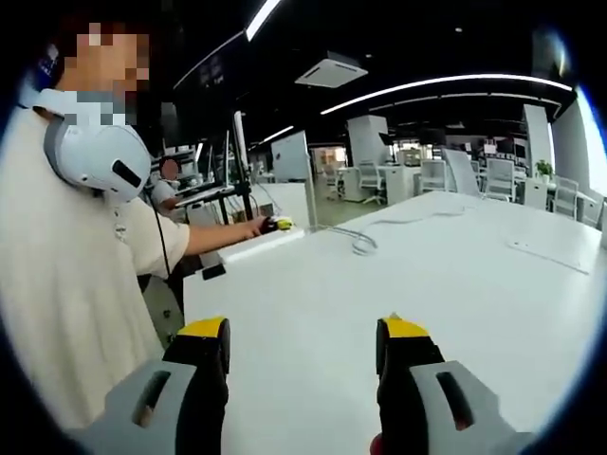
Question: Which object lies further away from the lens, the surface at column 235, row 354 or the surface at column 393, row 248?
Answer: The surface at column 393, row 248.

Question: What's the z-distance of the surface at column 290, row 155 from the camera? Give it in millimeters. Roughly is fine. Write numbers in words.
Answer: Two thousand four hundred ninety-seven millimetres.

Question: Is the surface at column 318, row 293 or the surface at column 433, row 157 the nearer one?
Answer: The surface at column 318, row 293.

